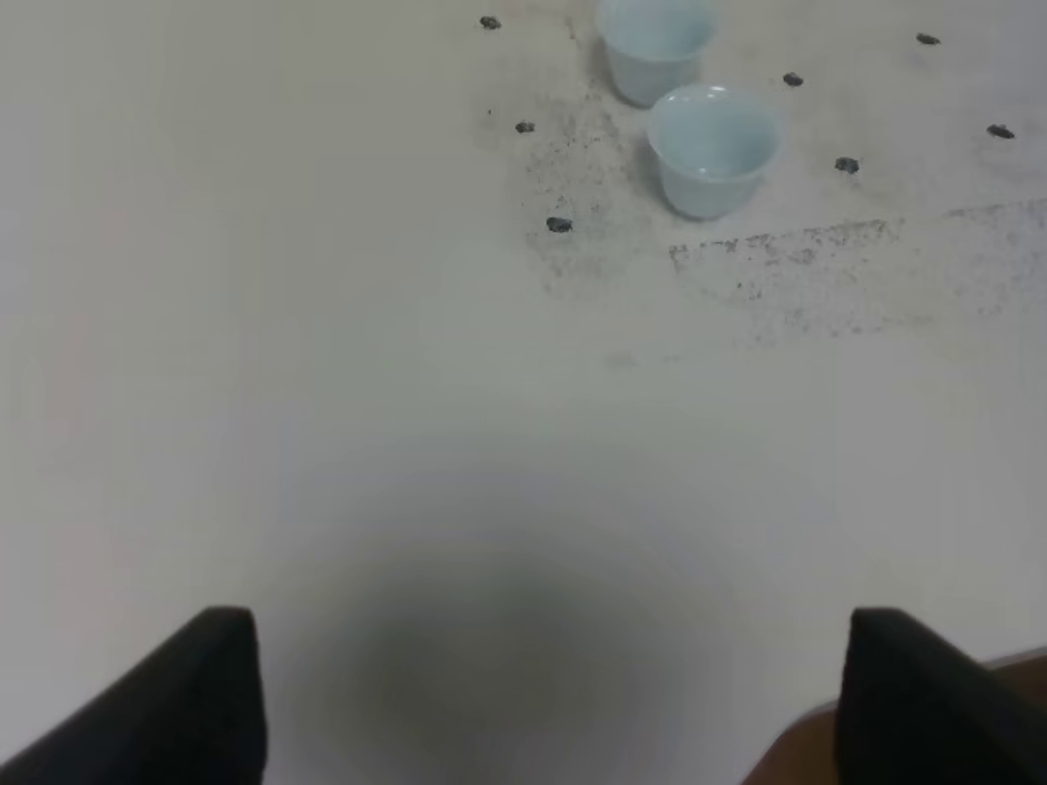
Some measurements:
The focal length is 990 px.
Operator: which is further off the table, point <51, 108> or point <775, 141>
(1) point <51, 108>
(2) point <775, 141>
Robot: 2
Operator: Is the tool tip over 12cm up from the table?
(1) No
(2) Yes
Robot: 2
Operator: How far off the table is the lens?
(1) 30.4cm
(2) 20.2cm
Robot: 1
